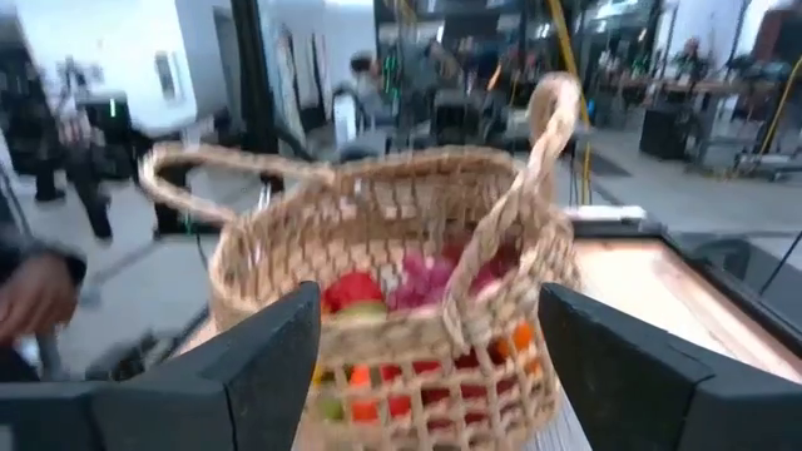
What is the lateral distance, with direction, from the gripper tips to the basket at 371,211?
Left 4.4 cm

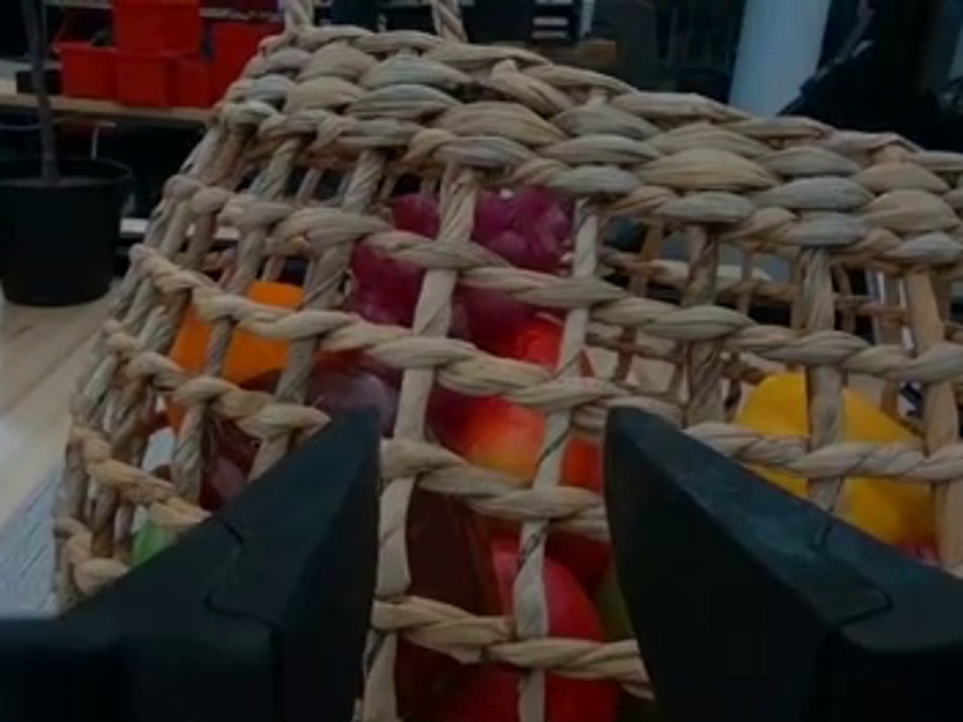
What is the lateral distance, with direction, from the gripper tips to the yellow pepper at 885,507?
Right 8.1 cm

